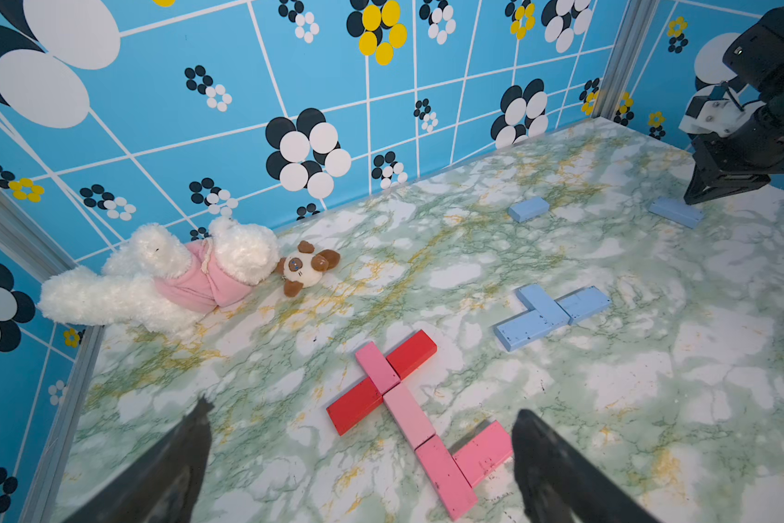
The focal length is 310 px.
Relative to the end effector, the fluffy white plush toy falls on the left.
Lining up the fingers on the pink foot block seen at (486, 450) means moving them thirteen centimetres to the right and twenty-two centimetres down.
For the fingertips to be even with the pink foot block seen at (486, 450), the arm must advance thirteen centimetres.
